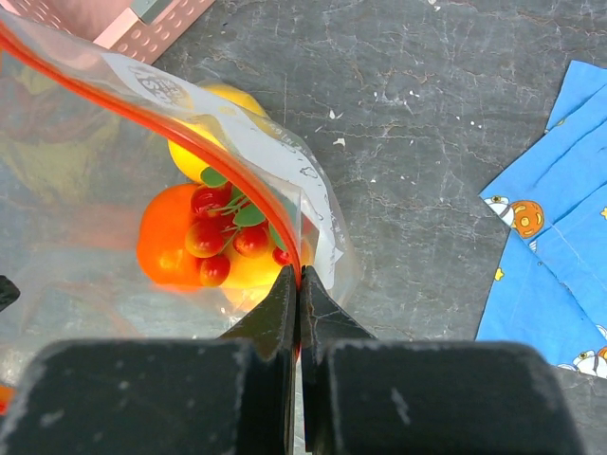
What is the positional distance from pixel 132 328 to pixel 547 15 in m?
0.47

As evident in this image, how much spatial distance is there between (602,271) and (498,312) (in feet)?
0.32

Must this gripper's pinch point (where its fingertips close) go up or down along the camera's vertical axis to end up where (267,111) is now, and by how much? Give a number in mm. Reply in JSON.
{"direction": "up", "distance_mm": 123}

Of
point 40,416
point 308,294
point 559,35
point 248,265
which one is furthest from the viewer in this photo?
point 559,35

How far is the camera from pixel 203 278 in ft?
0.85

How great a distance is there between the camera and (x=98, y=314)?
1.186ft

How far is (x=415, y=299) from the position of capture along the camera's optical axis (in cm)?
34.5

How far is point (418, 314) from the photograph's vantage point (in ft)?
1.14

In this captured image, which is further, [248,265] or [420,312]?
[420,312]

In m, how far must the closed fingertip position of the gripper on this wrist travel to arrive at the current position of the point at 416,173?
0.22

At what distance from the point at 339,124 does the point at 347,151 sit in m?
0.03

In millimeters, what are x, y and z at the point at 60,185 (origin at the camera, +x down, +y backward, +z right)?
(-41, -350, -232)

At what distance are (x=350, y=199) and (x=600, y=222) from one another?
22.2cm

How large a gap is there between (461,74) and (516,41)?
0.05 m

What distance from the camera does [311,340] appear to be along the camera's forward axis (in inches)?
3.04

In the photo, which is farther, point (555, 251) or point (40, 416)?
point (555, 251)

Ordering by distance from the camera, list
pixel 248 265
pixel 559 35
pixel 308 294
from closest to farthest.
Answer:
pixel 308 294
pixel 248 265
pixel 559 35

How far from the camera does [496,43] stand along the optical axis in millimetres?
320

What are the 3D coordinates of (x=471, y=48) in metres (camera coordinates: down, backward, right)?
(-0.158, -0.321, 0.148)

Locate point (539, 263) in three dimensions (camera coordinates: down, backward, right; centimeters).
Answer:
(3.2, -33.4, 21.5)

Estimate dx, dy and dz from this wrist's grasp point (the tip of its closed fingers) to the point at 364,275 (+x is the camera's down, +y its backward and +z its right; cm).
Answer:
(2.7, -19.6, 5.9)

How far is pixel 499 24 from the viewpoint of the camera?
31.8 cm

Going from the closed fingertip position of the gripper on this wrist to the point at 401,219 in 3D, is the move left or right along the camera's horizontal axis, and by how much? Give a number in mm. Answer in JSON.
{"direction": "right", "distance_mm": 92}

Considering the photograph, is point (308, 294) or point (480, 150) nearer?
point (308, 294)

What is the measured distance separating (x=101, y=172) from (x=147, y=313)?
14.1 cm

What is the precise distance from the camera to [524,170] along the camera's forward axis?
0.33 meters

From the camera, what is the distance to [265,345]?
2.93 inches
